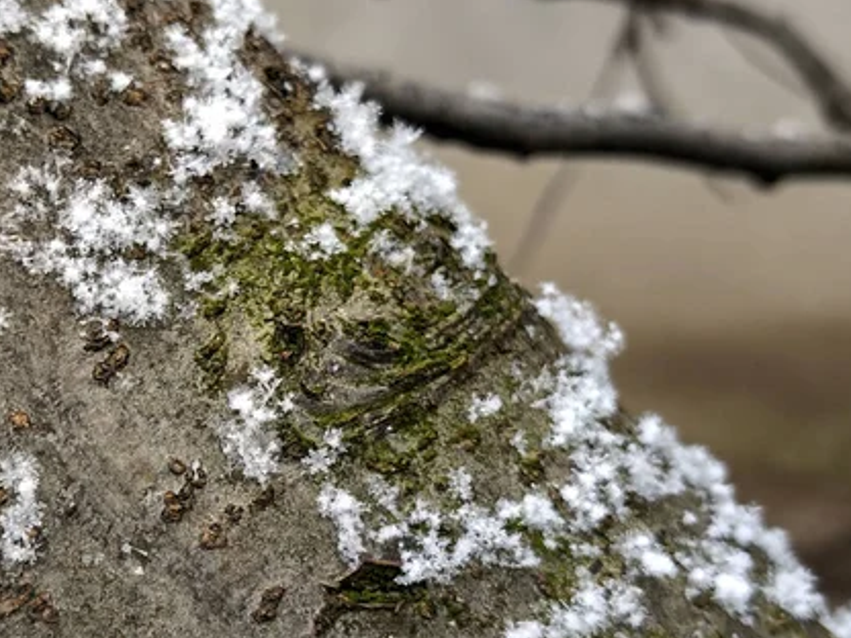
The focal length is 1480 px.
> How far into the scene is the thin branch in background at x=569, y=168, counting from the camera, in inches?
12.9in from the camera.
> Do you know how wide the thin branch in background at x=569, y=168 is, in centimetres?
0.3cm or so.
